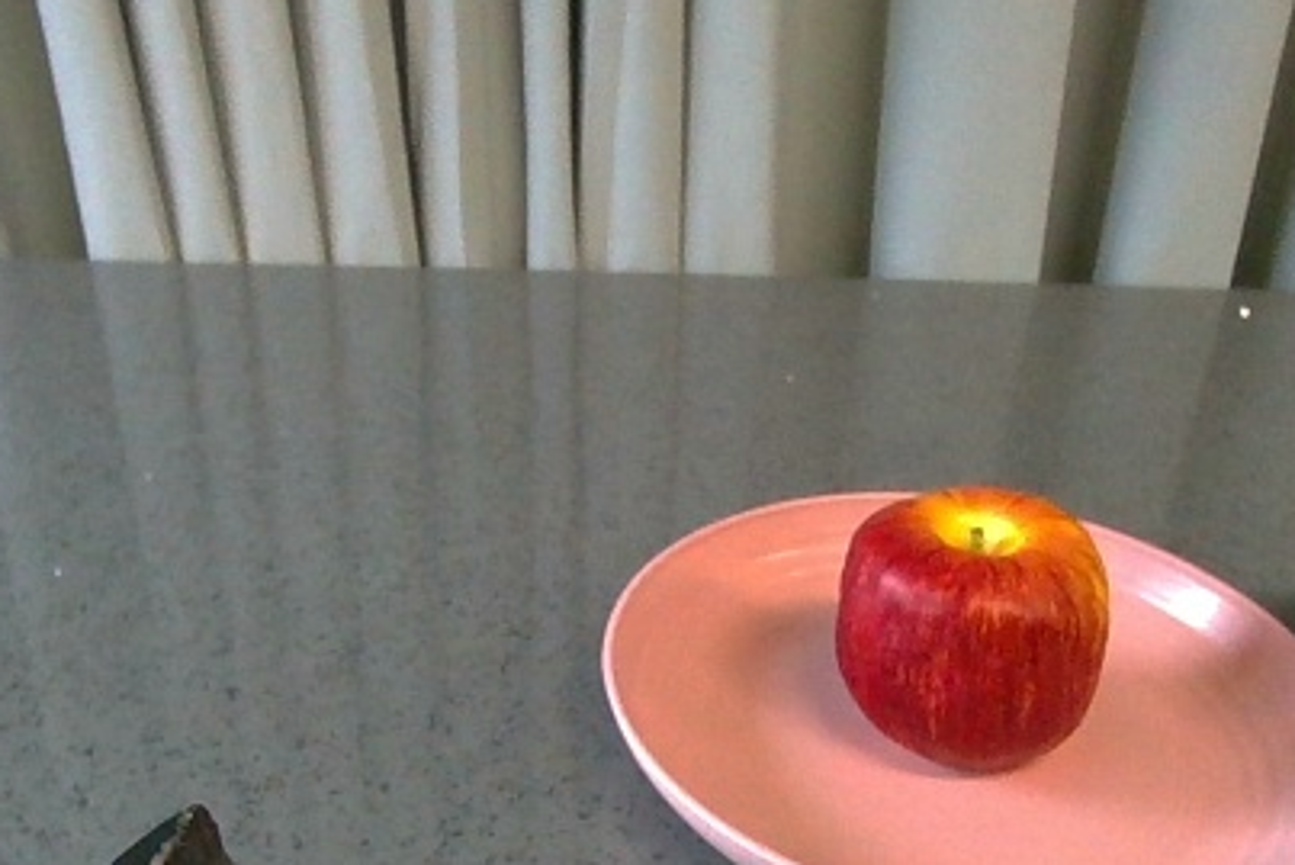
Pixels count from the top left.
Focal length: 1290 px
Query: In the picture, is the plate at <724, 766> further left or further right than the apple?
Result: left
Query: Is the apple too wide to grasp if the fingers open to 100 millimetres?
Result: Nope
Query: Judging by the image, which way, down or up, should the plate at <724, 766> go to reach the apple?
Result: up
